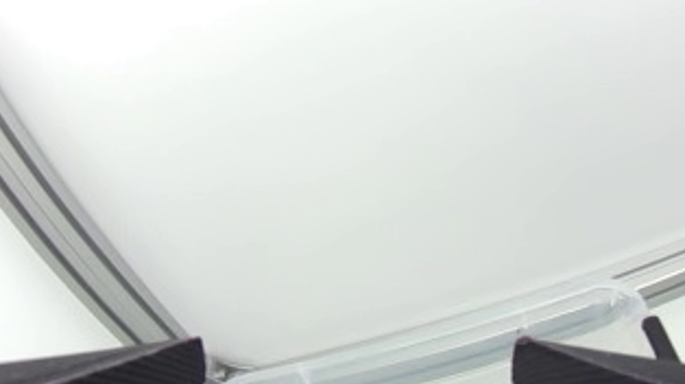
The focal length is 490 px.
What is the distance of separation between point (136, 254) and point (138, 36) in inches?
8.01

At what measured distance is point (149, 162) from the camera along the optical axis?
370 mm

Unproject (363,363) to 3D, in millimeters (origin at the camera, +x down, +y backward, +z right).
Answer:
(164, -455, 19)

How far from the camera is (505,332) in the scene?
1.389 ft

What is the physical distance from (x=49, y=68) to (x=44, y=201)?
104mm

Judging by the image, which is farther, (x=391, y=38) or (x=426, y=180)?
(x=426, y=180)

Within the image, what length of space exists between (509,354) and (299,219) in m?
0.234

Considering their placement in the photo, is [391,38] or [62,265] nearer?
[391,38]

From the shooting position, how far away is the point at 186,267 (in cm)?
43.2

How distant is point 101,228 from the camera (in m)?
0.403

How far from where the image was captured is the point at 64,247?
1.178 feet

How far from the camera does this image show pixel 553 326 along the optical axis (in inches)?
16.29

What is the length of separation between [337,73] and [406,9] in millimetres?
64

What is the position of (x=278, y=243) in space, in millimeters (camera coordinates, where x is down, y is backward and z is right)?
(43, -417, -55)

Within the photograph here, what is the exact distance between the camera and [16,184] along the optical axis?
322mm

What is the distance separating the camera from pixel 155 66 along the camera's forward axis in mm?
325

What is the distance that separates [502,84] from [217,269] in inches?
11.35

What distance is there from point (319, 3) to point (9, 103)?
26.0cm

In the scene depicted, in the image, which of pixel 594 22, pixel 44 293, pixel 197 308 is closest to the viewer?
pixel 594 22

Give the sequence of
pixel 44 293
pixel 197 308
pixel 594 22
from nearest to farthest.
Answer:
1. pixel 594 22
2. pixel 44 293
3. pixel 197 308

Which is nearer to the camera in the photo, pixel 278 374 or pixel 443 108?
pixel 278 374

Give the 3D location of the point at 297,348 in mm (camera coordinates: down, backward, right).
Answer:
(162, -497, -47)

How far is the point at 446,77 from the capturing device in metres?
0.332
